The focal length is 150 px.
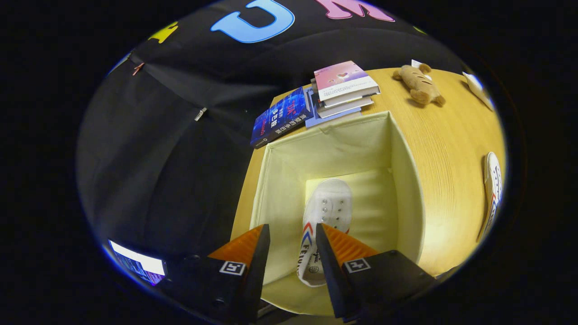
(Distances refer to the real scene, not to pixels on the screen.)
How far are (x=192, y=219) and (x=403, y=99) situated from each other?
1083 mm

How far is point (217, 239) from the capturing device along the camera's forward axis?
69.6cm

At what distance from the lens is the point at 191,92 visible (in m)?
0.588

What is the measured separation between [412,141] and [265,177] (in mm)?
331

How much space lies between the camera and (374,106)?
350mm

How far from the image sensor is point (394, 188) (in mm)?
239

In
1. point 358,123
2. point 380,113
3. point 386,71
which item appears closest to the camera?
point 380,113

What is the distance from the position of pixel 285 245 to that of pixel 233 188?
0.687 metres

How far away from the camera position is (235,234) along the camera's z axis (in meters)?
0.435

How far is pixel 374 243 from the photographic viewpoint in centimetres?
21.7

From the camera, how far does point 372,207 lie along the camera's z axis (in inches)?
9.99

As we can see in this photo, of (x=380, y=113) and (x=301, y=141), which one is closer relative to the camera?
(x=380, y=113)

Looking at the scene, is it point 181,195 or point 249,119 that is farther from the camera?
point 249,119

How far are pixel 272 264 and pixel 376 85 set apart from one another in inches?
18.39

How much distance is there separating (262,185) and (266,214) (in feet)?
0.169

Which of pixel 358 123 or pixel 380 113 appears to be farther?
pixel 358 123

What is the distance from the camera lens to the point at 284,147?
0.247m

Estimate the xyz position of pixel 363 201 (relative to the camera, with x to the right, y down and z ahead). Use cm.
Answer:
(14.2, 7.7, 27.0)

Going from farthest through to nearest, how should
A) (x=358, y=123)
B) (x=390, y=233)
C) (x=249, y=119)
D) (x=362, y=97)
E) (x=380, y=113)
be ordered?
(x=249, y=119), (x=362, y=97), (x=390, y=233), (x=358, y=123), (x=380, y=113)

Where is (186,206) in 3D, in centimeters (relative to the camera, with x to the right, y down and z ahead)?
(-56.9, 23.0, 61.2)

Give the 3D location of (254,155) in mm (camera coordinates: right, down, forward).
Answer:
(-145, -56, 544)

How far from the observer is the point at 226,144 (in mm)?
834

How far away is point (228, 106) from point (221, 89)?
0.138 m
